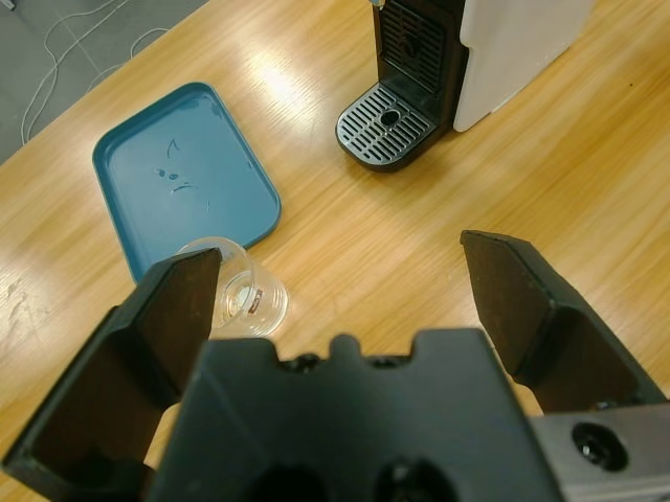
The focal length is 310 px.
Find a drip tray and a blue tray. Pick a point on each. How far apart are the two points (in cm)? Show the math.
Drip tray: pixel (380, 128), depth ~ 30.3 cm
Blue tray: pixel (182, 180), depth ~ 35.2 cm
Offset in the image plane ~ 22.1 cm
Depth offset = 35.2 - 30.3 = 4.9 cm
Straight-line distance = sqrt(offset in the image plane**2 + depth offset**2) = sqrt(22.1**2 + 4.9**2) = 22.6 cm
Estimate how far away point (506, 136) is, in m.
0.31
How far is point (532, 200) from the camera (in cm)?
28.4
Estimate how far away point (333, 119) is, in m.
0.34
